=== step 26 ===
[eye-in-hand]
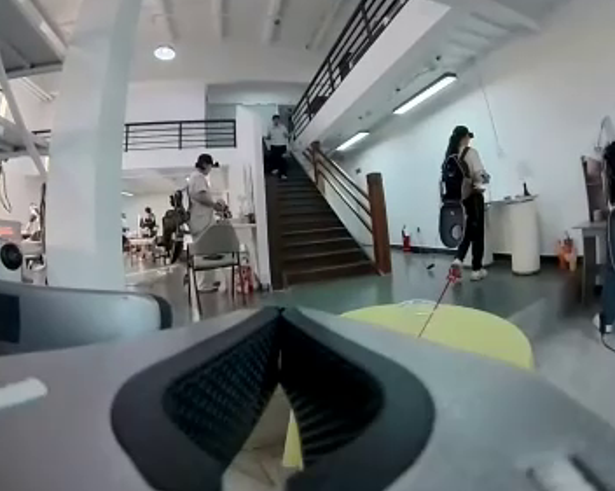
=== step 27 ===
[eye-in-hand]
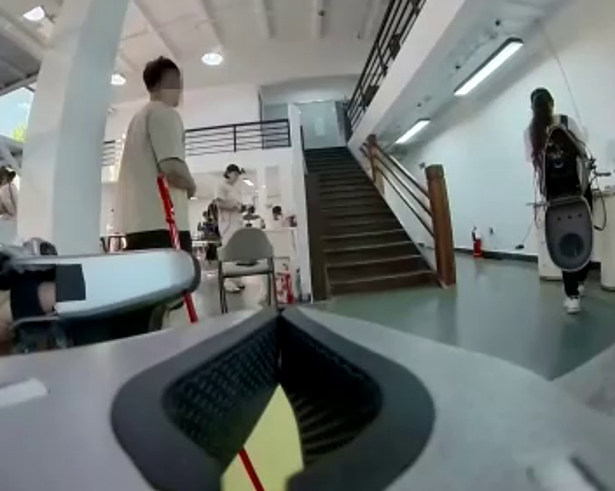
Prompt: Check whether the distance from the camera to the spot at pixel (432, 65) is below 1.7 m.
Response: no

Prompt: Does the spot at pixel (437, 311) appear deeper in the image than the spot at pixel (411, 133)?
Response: no

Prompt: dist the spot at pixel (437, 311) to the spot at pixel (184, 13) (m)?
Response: 7.46 m

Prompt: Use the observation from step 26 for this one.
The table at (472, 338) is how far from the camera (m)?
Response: 0.68 m

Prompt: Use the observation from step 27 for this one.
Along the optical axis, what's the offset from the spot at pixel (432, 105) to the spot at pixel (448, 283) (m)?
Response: -1.11 m

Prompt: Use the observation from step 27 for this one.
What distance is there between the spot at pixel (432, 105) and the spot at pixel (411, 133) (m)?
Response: 0.59 m

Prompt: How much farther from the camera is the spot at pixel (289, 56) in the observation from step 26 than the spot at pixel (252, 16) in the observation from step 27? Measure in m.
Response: 1.45 m

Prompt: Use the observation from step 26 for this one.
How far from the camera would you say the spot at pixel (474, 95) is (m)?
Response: 2.69 m

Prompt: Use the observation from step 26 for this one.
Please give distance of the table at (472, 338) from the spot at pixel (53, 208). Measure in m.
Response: 1.36 m

